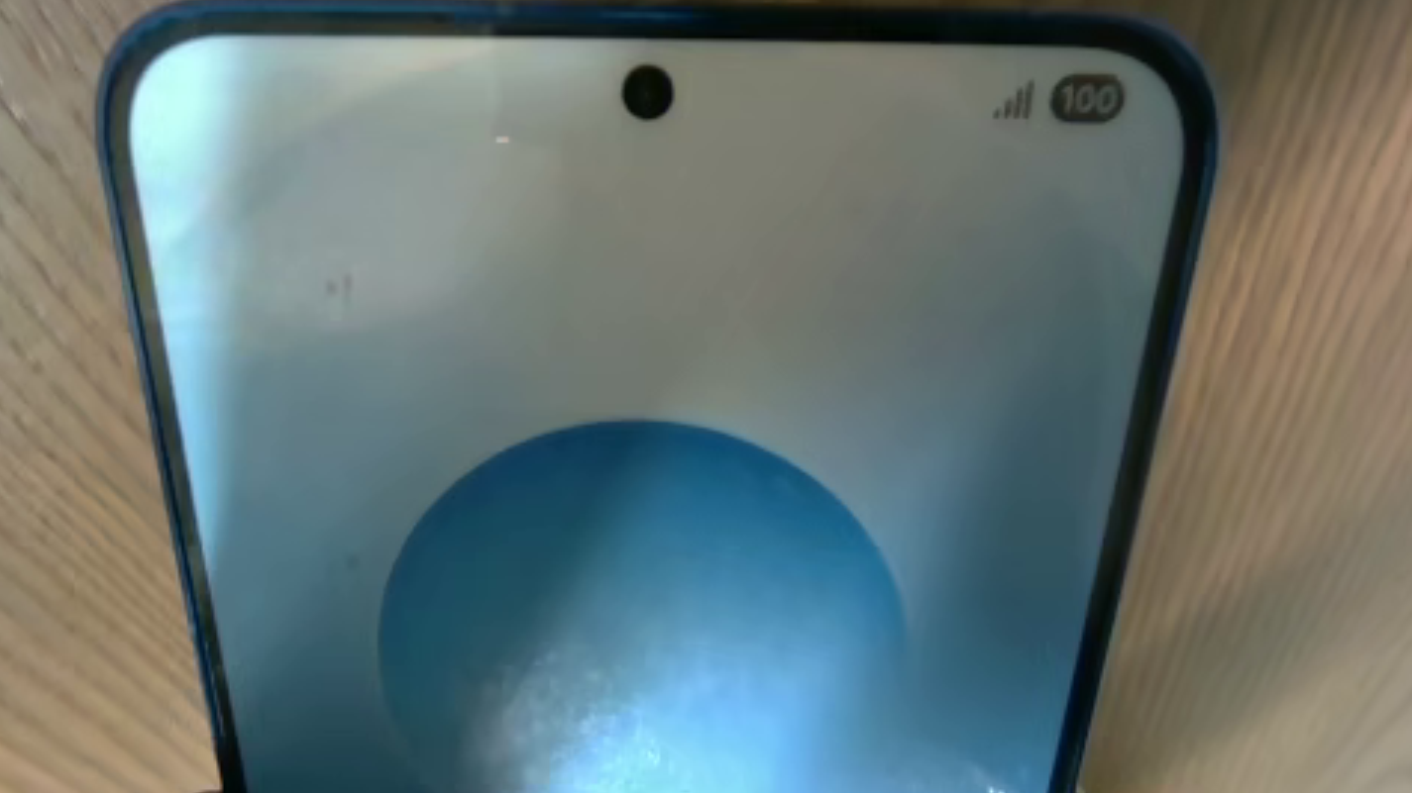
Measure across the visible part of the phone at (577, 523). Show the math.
Real size ≈ 7.6 cm
Opposite edges: (173, 521), (1130, 528)
Size in the image = √((1130 - 173)² + (528 - 521)²) = 957 px
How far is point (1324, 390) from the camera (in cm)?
21.6
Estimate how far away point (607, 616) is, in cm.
7.8
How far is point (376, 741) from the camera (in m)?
0.084
